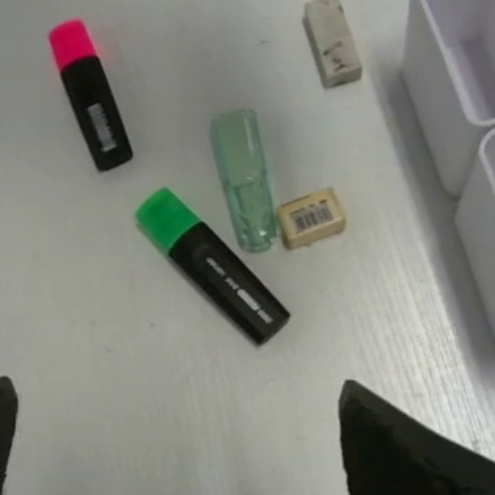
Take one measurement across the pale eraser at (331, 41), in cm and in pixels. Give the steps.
Actual size ≈ 2.3 cm
Opposite edges: (311, 48), (350, 35)
Size in pixels = √((350 − 311)² + (48 − 35)²) = 41 px
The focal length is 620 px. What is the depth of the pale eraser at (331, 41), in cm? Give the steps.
Depth = focal length × actual size ÷ size in pixels = 620 × 2.3 ÷ 41 = 34.8 cm
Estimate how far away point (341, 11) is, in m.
0.357
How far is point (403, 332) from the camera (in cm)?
31.6
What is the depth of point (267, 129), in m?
0.360
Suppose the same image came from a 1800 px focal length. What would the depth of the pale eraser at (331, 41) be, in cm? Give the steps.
Depth = focal length × actual size ÷ size in pixels = 1800 × 2.3 ÷ 41 = 101.0 cm
